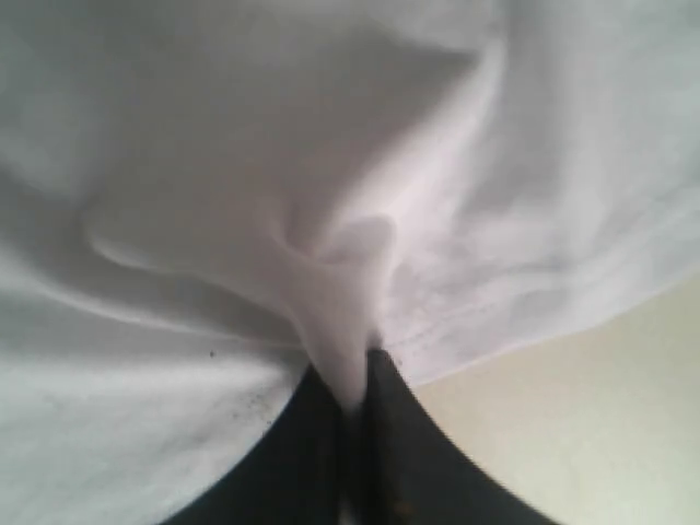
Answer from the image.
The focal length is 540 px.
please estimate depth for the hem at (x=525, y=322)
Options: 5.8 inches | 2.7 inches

5.8 inches

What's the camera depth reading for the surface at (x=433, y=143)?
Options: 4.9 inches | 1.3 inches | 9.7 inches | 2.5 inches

4.9 inches

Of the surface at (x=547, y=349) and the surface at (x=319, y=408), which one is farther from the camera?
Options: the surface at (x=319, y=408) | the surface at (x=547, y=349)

the surface at (x=547, y=349)

